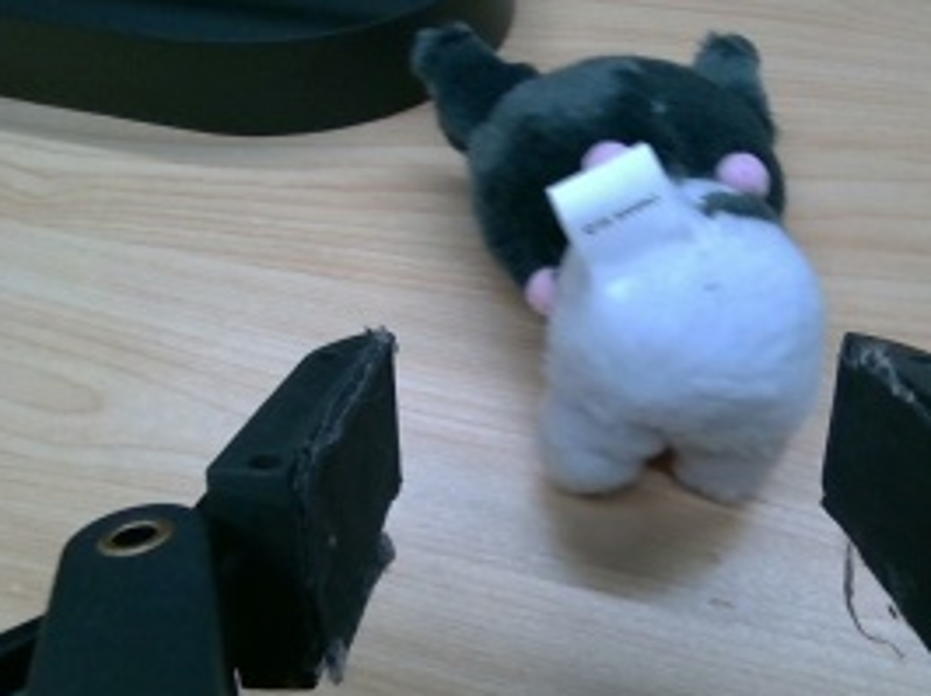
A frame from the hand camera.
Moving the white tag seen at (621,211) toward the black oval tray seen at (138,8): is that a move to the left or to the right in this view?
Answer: left
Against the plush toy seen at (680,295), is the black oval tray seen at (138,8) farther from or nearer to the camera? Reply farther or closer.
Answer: farther
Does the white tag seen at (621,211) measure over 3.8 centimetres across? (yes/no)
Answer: no
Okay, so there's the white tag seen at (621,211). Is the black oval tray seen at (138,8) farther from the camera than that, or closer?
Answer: farther
